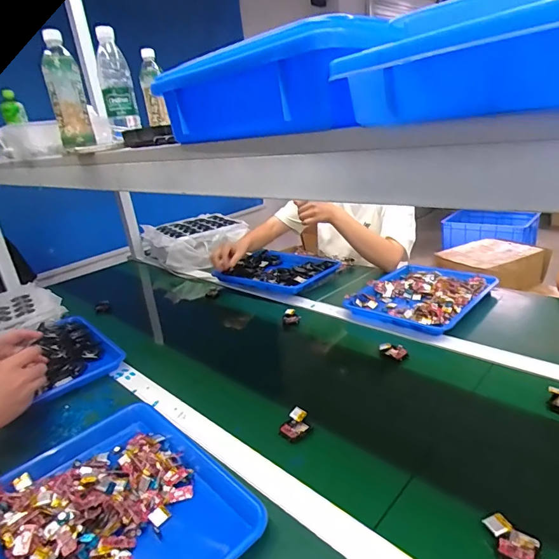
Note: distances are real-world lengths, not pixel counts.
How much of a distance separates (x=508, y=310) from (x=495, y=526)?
0.571 meters

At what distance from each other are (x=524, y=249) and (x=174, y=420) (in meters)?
2.225

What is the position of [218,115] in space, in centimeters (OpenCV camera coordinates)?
(-6.5, -17.5, 42.8)

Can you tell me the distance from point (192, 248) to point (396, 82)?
1.167m

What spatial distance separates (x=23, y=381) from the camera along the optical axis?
1.939 feet

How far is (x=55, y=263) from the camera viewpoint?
6.578 ft

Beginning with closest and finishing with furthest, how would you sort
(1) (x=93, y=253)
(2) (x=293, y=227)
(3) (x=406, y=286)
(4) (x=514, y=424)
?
1. (4) (x=514, y=424)
2. (3) (x=406, y=286)
3. (2) (x=293, y=227)
4. (1) (x=93, y=253)

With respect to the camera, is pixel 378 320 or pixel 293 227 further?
pixel 293 227

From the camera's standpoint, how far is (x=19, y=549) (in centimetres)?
44.1

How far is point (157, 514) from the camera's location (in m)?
0.480

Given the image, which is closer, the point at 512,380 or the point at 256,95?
the point at 256,95

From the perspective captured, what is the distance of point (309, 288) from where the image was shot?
1.040 m

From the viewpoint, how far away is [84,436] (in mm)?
607

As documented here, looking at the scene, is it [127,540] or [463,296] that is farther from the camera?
[463,296]

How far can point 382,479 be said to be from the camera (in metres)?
0.506

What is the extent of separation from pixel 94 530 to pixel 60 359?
0.445 meters

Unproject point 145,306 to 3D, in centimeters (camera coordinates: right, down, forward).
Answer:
(-53.1, 10.7, 158.7)

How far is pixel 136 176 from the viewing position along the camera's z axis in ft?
1.861

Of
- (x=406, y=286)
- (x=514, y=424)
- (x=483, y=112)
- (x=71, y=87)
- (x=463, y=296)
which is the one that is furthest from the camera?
(x=406, y=286)

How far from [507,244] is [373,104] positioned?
2425mm

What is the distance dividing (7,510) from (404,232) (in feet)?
3.516

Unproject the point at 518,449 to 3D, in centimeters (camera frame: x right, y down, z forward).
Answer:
(30.7, 21.8, 51.6)

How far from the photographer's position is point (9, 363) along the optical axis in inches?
23.30
